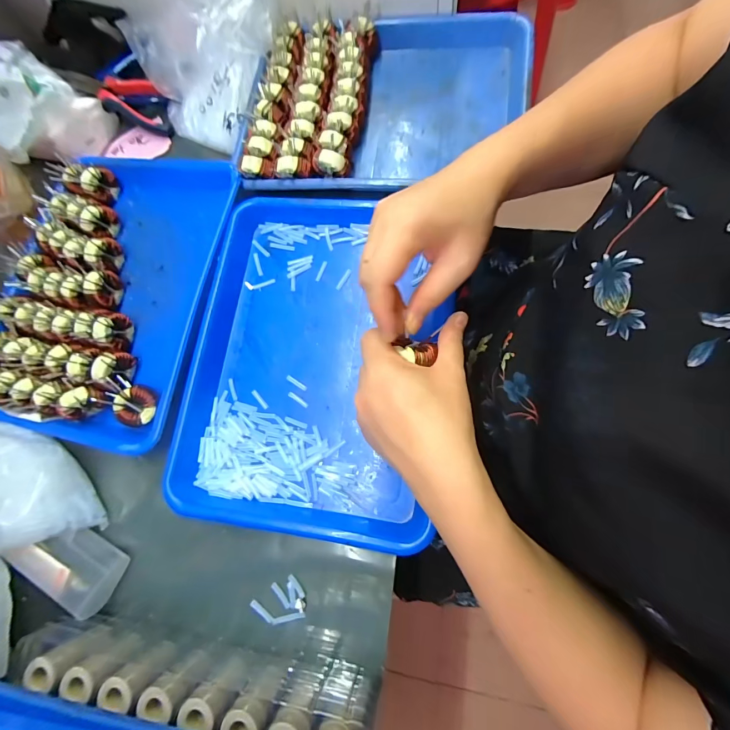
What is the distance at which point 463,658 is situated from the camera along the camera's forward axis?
2.992ft

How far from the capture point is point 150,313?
0.40m

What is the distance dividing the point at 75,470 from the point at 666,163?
0.51 meters

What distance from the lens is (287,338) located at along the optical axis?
1.203 feet

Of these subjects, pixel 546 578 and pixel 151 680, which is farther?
pixel 151 680

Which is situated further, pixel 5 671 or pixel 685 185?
pixel 5 671

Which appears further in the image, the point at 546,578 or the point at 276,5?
the point at 276,5

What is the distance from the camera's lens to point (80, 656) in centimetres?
27.5

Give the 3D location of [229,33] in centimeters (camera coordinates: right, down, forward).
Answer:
(-14.8, -36.1, 38.0)

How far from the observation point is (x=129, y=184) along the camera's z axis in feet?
1.45

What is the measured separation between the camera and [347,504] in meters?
0.32

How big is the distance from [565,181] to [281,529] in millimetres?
384

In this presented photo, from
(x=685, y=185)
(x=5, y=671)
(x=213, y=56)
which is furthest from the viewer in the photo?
(x=213, y=56)

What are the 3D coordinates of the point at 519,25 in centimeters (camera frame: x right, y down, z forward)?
(17.7, -38.9, 39.9)

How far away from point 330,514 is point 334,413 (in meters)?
0.09

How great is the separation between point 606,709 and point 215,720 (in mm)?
252

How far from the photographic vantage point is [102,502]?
1.151 feet

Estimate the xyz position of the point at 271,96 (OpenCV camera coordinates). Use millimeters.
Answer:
(-111, -319, 414)

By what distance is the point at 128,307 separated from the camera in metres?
0.41

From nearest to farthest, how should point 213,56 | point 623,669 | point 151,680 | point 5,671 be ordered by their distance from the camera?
1. point 623,669
2. point 151,680
3. point 5,671
4. point 213,56

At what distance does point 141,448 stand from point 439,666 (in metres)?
0.97

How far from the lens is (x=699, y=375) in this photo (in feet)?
0.53

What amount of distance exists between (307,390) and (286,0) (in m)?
0.48
